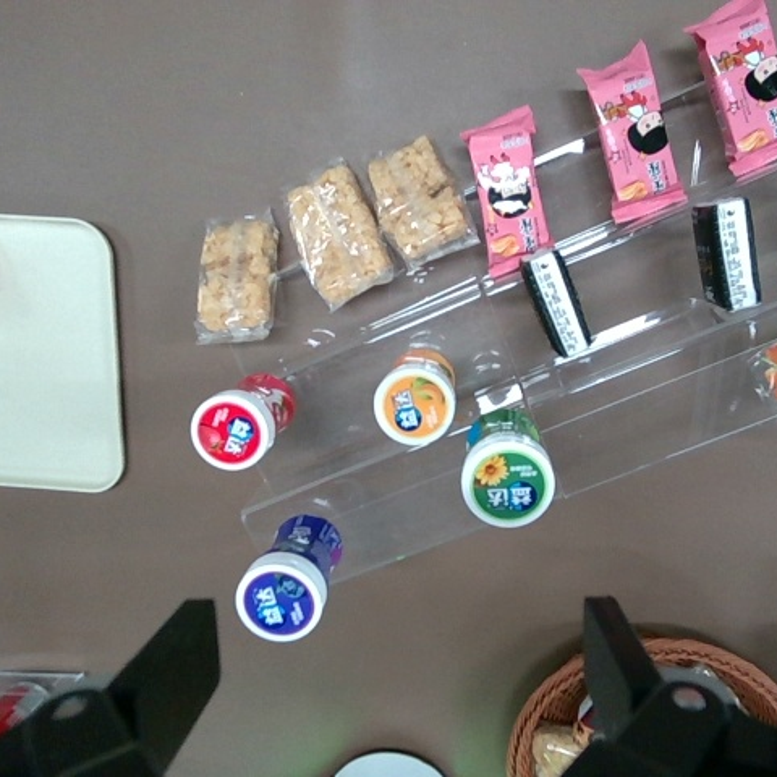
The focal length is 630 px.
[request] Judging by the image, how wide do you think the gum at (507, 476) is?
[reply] 52mm
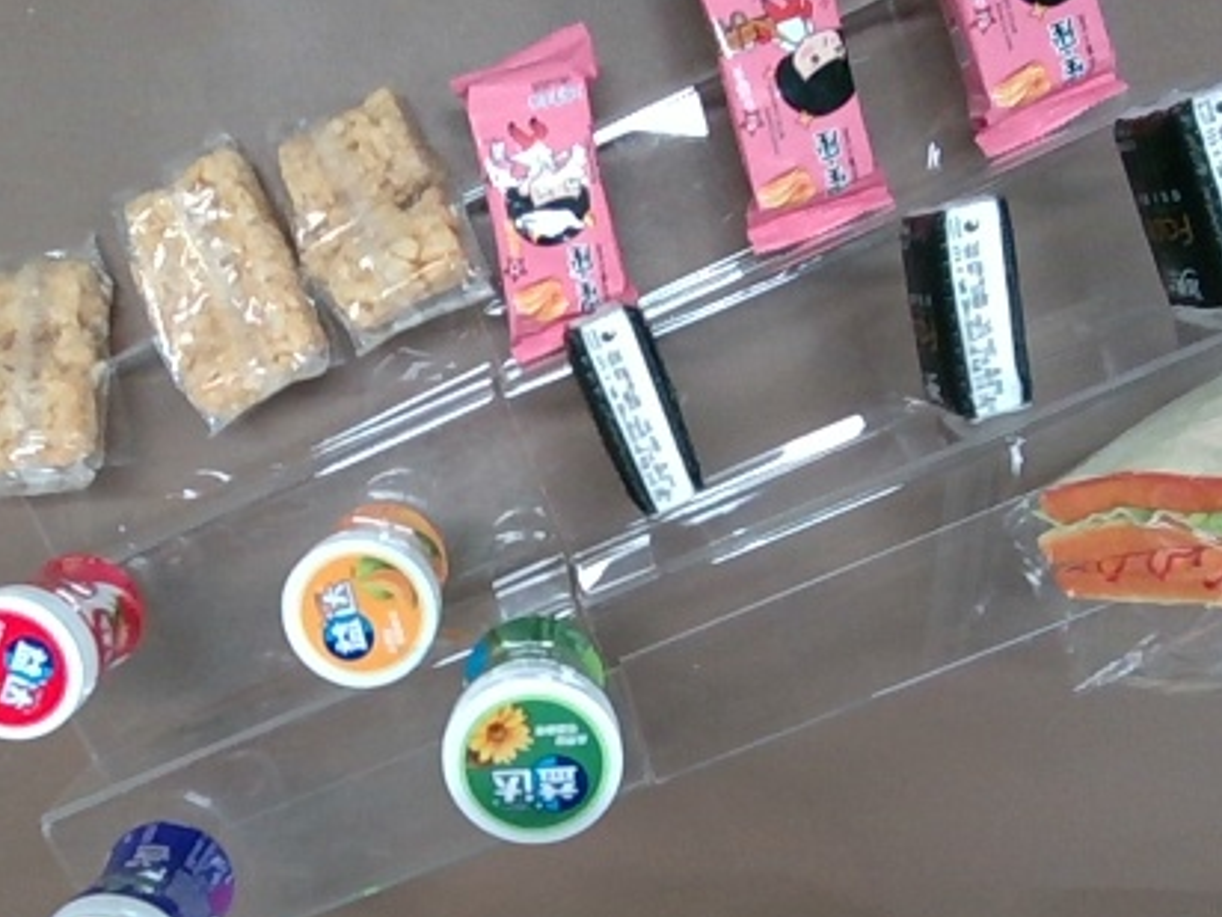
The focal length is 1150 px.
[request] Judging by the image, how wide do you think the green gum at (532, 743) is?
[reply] 55mm
